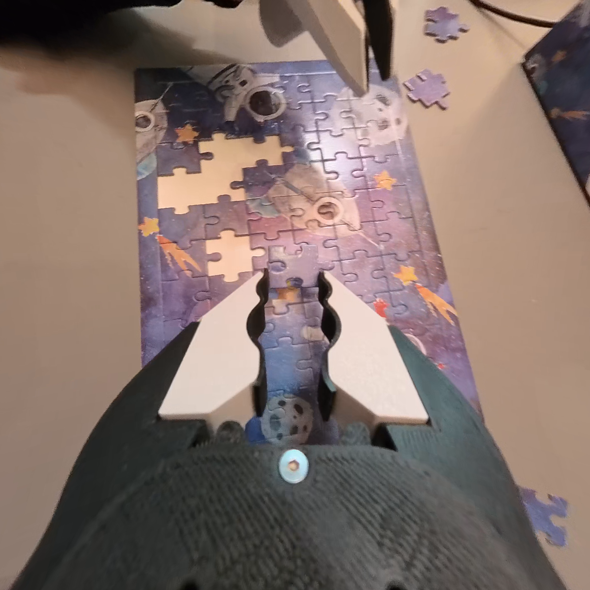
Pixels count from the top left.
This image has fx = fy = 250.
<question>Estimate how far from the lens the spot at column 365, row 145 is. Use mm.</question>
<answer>197 millimeters.</answer>
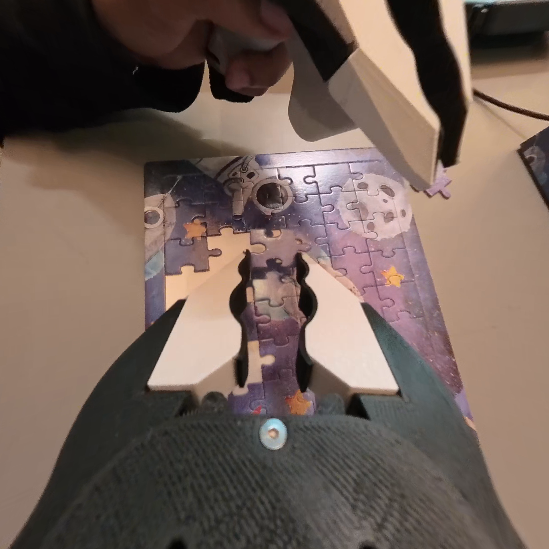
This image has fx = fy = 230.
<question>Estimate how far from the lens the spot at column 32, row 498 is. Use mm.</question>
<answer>133 millimeters.</answer>
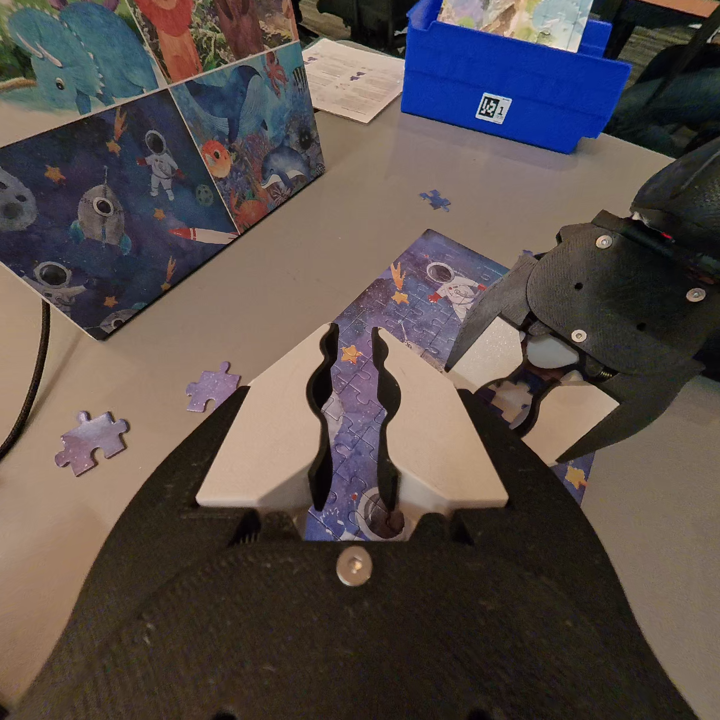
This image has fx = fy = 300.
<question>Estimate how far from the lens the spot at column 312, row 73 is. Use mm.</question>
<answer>508 millimeters.</answer>
